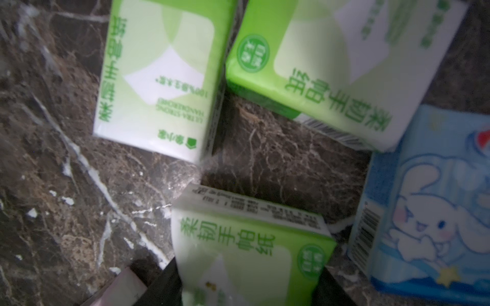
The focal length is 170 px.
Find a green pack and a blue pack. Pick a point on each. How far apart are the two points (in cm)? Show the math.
Green pack: at (220, 242), depth: about 6.6 cm
Blue pack: at (419, 242), depth: about 6.7 cm
Gap across the image: about 7.8 cm
Depth gap = 6.7 - 6.6 = 0.1 cm
Straight-line distance = sqrt(gap across the image^2 + depth gap^2) = sqrt(7.8^2 + 0.1^2) = 7.8 cm
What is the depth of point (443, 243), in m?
0.066
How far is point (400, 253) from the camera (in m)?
0.069
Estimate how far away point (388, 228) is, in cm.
7.1
